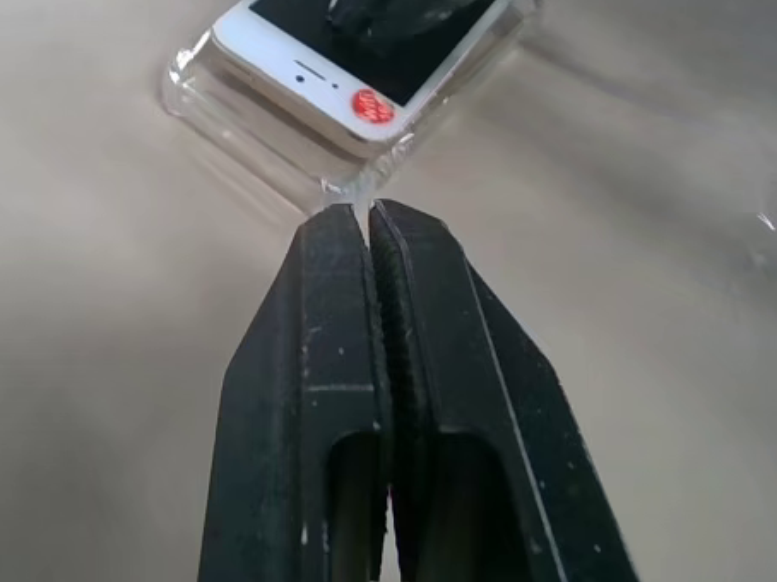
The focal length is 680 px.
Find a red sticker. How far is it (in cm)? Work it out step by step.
Pixel: (373, 106)
Endpoints: (353, 94), (387, 123)
Apparent span = √((387 - 353)² + (123 - 94)²) = 45 px
Real span ≈ 1.1 cm
Depth = focal length · real span / apparent span = 680 · 1.1 / 45 = 16.6 cm
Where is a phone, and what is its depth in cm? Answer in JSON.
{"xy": [322, 71], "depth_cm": 16.7}
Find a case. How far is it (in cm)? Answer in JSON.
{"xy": [255, 139], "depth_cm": 16.4}
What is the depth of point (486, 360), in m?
0.064
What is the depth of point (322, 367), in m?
0.062
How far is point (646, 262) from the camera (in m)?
0.160
